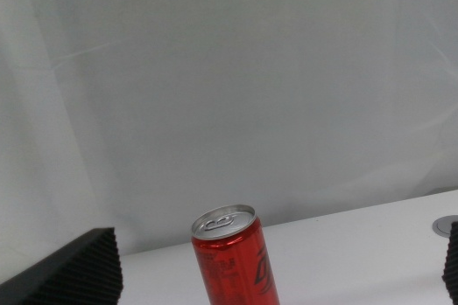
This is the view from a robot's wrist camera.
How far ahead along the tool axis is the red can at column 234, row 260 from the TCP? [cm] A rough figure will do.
15 centimeters more.
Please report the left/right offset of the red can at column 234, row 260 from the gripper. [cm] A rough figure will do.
About 3 centimeters left, I think.
